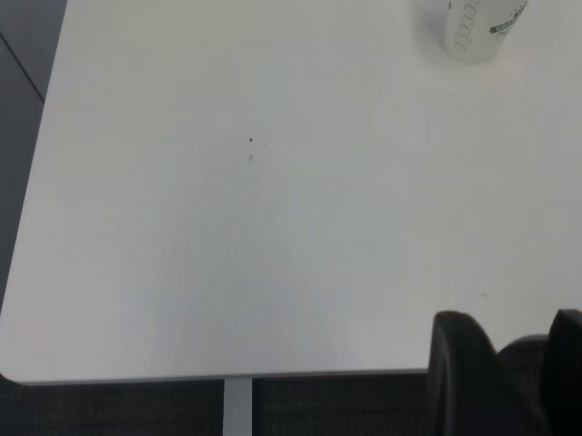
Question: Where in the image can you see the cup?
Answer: (474, 27)

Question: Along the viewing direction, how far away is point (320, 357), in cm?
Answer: 47.3 centimetres.

